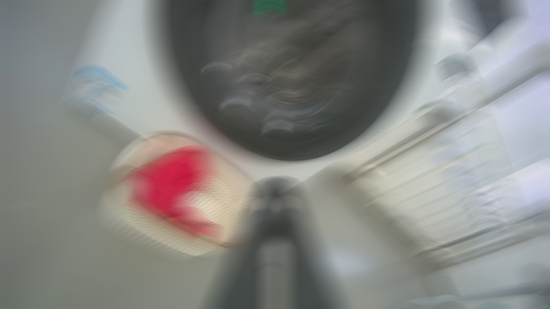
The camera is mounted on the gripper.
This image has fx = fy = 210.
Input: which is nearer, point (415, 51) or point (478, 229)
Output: point (415, 51)
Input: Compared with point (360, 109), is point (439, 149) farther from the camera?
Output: yes
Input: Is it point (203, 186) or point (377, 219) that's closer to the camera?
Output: point (203, 186)
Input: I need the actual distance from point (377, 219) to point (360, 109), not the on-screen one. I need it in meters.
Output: approximately 1.660 m
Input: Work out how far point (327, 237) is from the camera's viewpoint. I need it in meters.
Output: approximately 1.039 m
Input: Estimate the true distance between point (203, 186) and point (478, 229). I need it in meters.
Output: approximately 2.567 m
